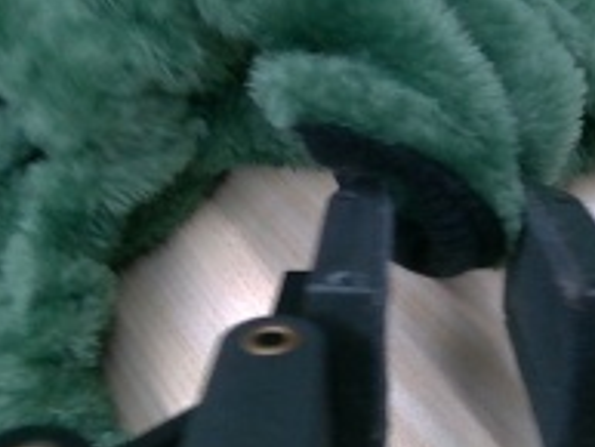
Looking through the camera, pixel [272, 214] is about 14 centimetres away.
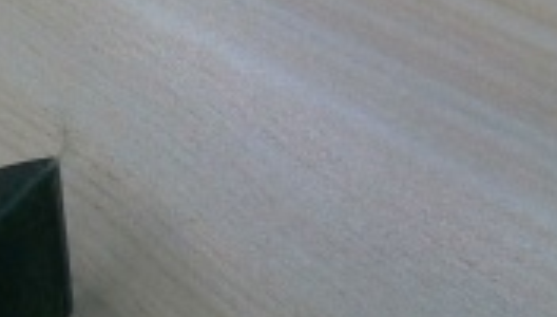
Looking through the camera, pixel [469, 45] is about 11 centimetres away.
